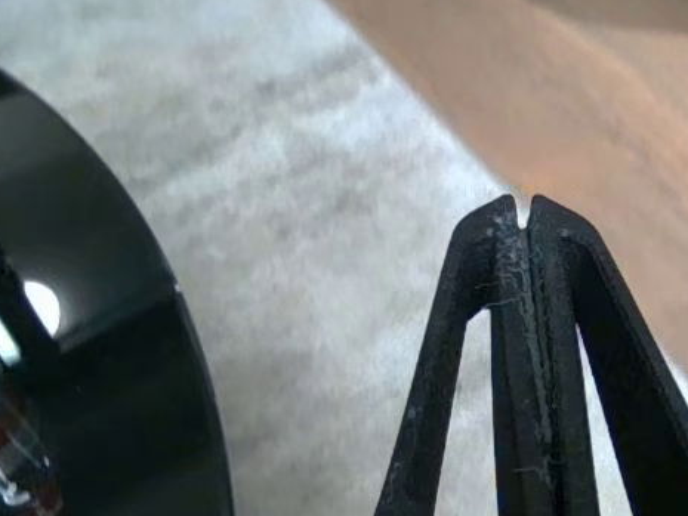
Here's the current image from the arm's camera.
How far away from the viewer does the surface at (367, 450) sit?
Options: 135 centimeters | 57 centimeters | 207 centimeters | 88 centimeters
88 centimeters

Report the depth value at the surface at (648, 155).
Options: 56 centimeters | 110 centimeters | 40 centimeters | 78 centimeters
110 centimeters

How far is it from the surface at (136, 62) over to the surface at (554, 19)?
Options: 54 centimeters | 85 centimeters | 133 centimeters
54 centimeters

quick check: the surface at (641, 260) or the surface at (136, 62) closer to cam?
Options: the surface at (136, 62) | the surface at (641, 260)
the surface at (641, 260)

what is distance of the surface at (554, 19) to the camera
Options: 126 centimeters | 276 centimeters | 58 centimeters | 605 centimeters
126 centimeters

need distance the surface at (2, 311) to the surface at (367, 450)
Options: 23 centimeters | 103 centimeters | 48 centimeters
48 centimeters

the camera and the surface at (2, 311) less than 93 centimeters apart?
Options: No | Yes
Yes

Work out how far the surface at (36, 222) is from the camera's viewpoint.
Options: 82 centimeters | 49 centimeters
49 centimeters

